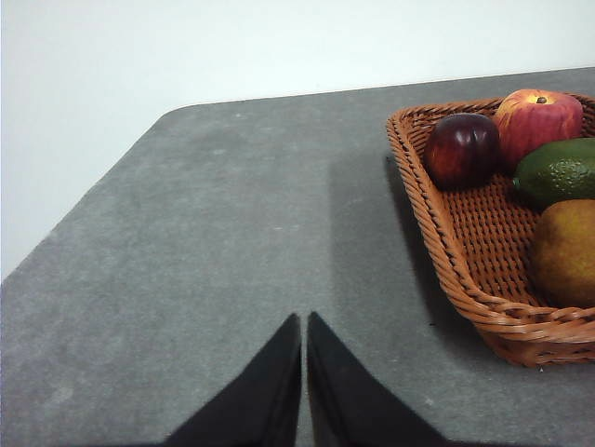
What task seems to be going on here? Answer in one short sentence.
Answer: The gripper may be about to pick up or place fruit at the basket, but it isn't holding anything visible yet.
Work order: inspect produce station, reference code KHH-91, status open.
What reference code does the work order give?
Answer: The code is KHH-91.
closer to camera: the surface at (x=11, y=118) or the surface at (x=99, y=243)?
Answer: the surface at (x=99, y=243)
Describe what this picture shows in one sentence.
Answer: A brown woven basket holding several fruit-like items sits at the right of a grey surface, with two dark gripper tips reaching in from the bottom and a pale wall behind.
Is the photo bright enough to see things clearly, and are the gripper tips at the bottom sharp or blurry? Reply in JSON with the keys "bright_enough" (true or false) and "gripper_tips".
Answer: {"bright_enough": true, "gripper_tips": "blurry"}
